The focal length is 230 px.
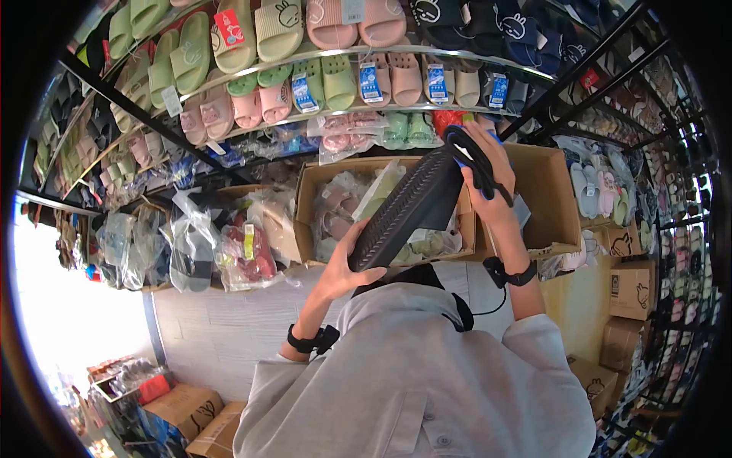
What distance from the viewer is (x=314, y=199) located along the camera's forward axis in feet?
3.604

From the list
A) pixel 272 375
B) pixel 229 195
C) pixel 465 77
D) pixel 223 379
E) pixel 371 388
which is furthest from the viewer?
pixel 223 379

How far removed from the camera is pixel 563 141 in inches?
32.51

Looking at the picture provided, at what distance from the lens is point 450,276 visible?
1669mm

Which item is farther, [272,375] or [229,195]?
[229,195]

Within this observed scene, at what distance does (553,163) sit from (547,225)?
0.348m

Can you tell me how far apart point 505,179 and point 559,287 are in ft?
6.041

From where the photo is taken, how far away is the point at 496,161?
0.941 feet

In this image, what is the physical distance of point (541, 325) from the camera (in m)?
0.333

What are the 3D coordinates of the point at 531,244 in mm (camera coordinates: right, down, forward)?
(997, 60, 1207)

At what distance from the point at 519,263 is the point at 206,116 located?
0.924 meters

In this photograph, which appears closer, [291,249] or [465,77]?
[465,77]

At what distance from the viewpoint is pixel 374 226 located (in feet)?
1.277

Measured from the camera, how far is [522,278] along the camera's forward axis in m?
0.347

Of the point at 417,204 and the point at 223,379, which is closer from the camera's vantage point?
the point at 417,204

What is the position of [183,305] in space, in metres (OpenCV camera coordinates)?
(-1.662, 0.624, 1.507)

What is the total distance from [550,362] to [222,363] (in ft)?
6.933

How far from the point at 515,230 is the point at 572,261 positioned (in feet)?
3.667

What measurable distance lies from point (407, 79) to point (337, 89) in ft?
0.720

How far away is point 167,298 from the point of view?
58.42 inches

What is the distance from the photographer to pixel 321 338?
0.422 m

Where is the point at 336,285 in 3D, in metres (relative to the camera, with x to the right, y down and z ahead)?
(-0.054, 0.079, 0.359)

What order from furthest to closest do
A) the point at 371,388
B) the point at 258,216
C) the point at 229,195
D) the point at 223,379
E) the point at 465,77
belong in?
the point at 223,379 > the point at 229,195 > the point at 258,216 > the point at 465,77 > the point at 371,388
